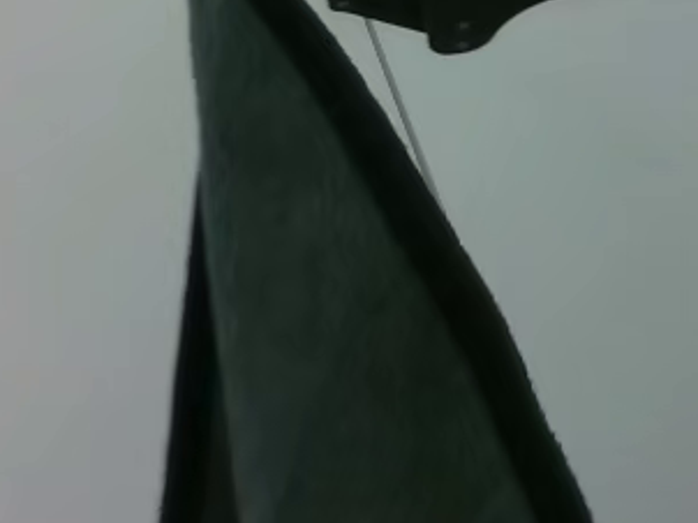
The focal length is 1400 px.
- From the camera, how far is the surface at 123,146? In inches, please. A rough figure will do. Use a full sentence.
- The distance between the lens and the surface at 123,146 is 21 in.
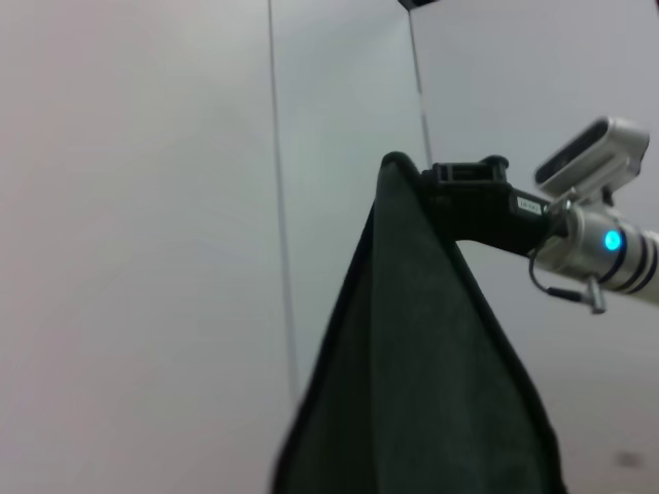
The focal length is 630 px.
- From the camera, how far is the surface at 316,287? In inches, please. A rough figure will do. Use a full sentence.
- The distance between the lens and the surface at 316,287 is 26 in.
